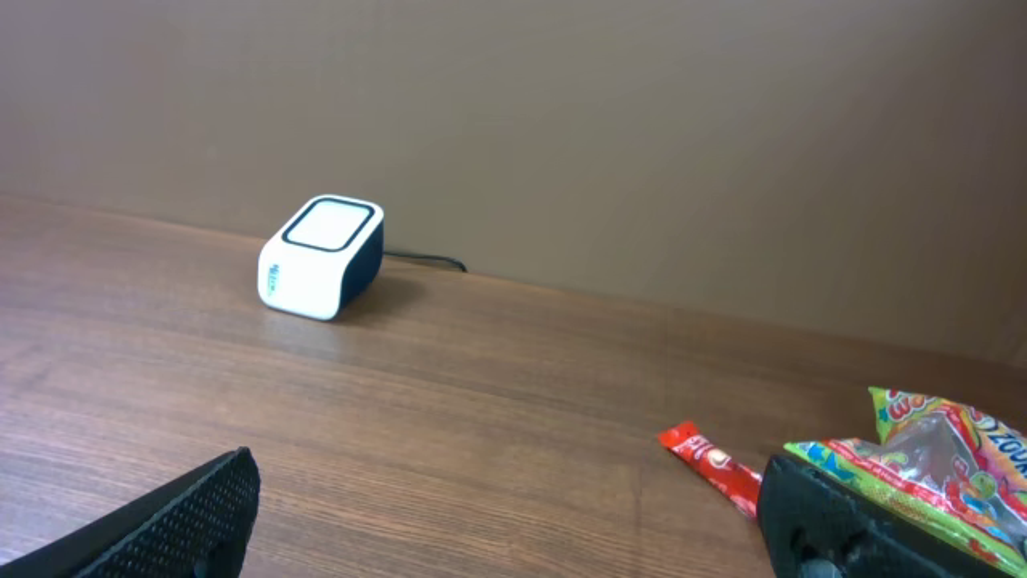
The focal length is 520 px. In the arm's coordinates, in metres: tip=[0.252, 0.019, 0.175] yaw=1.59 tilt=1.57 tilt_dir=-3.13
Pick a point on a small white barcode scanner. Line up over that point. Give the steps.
Small white barcode scanner: pixel (318, 265)
Going straight down, the gripper lands: below the image
Offset right in the image ≈ -0.160 m
Offset up in the image ≈ 0.369 m
Image right, in the arm's axes = (cos(yaw), sin(yaw)) = (cos(1.59), sin(1.59)) = (-0.019, 1.000)
Image up, in the arm's axes = (-sin(yaw), cos(yaw)) = (-1.000, -0.019)
Move = offset right × image right + offset up × image up = -0.160 × (-0.019, 1.000) + 0.369 × (-1.000, -0.019) = (-0.366, -0.167) m
Target = tip + move = (0.252, 0.019) + (-0.366, -0.167) = (-0.114, -0.148) m
Length of the move = √((-0.366)² + (-0.167)²) = 0.402 m
Lined up already (within 0.02 m)? 0.402 ≥ 0.02, so no
